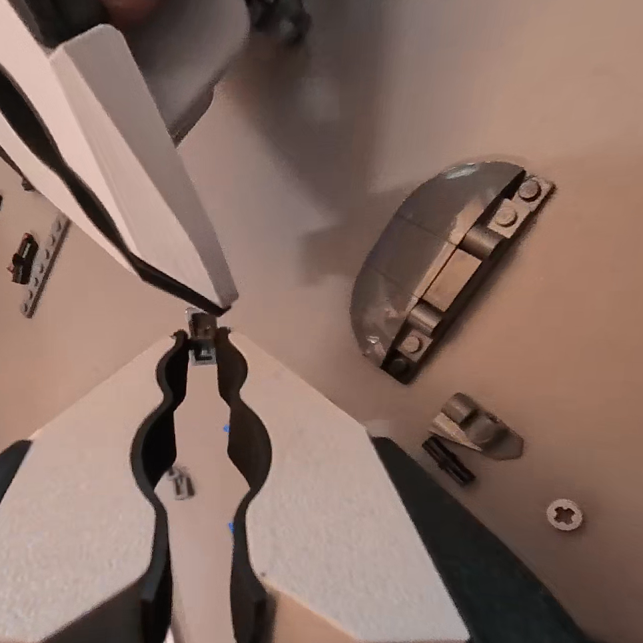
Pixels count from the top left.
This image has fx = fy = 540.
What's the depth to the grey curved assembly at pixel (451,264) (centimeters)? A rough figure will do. It's roughly 16 centimeters from the lens.
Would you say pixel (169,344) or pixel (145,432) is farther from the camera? That's pixel (169,344).
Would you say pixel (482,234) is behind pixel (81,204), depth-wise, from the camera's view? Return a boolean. True
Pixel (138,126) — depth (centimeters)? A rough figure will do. 11 centimeters or so.
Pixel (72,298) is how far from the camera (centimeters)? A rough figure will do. Its depth is about 25 centimeters.
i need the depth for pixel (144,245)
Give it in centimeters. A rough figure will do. It's about 12 centimeters away.
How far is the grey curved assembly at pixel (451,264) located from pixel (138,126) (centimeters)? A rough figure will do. They're about 9 centimeters apart.
